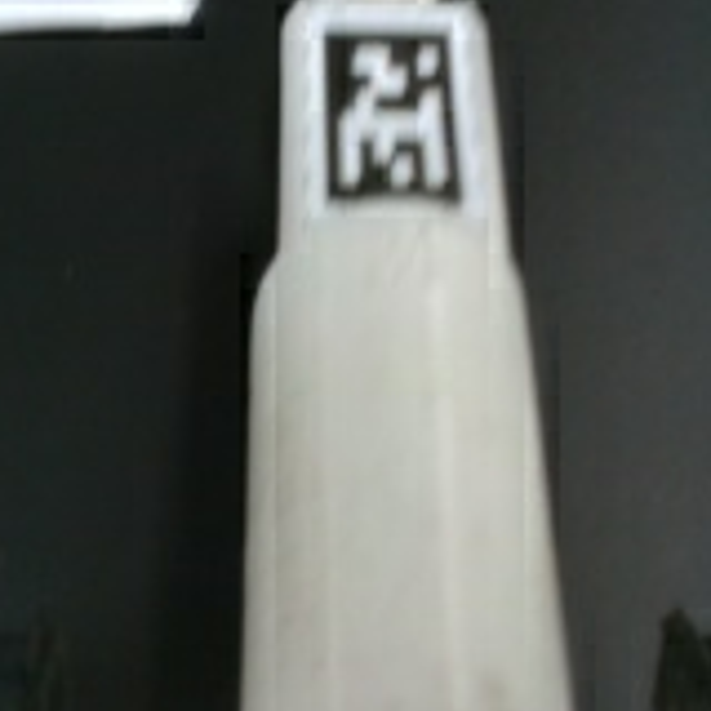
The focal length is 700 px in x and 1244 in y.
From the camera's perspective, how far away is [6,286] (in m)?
0.130

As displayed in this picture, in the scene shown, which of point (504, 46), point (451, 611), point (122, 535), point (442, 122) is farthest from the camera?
point (504, 46)

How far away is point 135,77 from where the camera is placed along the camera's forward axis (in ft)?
0.460

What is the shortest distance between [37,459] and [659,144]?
126 mm

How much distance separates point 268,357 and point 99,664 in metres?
0.049

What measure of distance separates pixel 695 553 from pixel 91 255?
11.6 cm

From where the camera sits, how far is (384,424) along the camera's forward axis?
0.087 m

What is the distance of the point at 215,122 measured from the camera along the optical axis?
5.50 inches

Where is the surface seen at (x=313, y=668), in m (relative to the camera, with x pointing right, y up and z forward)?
(-0.005, -0.021, 0.083)

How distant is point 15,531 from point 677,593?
0.117 meters

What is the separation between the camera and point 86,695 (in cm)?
11.8

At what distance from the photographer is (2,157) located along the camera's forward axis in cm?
13.5

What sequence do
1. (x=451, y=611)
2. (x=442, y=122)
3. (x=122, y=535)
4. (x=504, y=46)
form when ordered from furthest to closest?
1. (x=504, y=46)
2. (x=122, y=535)
3. (x=442, y=122)
4. (x=451, y=611)

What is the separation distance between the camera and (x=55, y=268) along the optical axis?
131 mm

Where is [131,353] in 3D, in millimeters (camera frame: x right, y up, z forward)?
(-42, 0, 130)

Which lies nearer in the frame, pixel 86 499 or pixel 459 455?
pixel 459 455

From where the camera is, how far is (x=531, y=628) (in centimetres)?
8.7

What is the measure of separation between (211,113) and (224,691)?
0.208 feet

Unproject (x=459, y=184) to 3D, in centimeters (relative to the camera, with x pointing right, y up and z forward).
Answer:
(1.5, 1.4, 10.0)

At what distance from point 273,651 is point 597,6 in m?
0.108

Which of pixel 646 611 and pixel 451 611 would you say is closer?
pixel 451 611

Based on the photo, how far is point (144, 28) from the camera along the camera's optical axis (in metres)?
0.142

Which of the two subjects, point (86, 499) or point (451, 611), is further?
point (86, 499)
